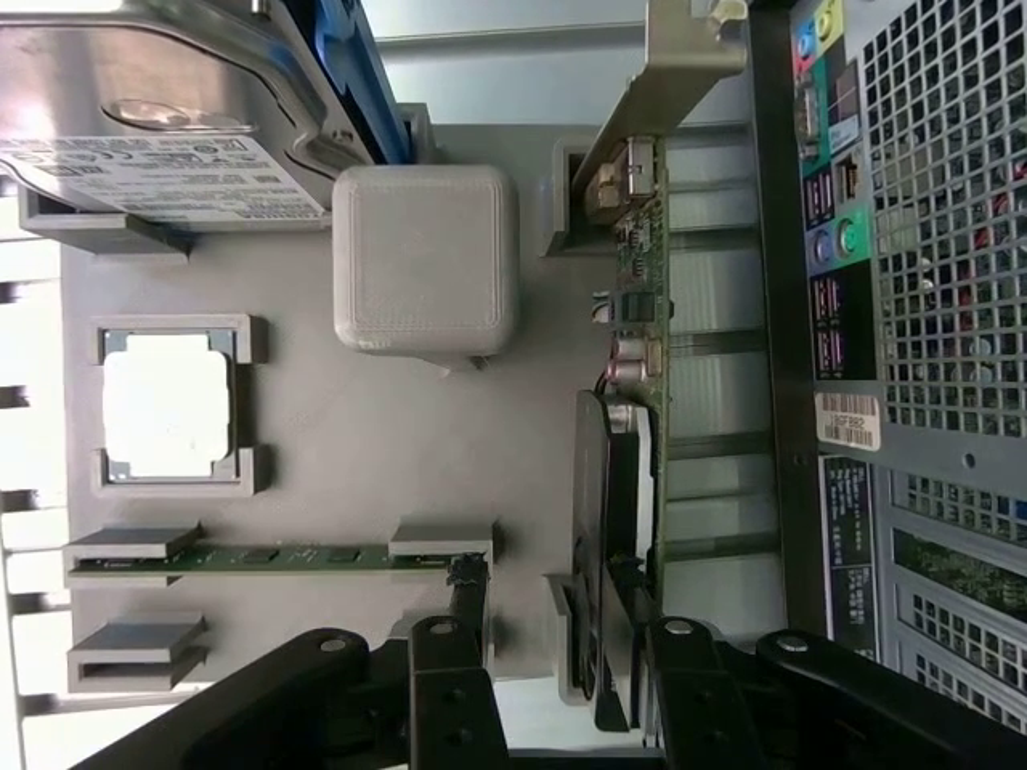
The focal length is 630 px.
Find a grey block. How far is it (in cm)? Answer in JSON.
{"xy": [426, 259], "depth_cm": 9.5}
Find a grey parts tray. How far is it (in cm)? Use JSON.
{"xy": [371, 467], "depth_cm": 23.5}
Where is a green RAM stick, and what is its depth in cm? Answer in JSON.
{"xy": [283, 555], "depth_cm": 22.5}
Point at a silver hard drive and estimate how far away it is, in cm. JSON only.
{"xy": [145, 121], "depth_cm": 12.8}
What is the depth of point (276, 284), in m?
0.233
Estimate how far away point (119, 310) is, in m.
0.231
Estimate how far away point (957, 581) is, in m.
0.187
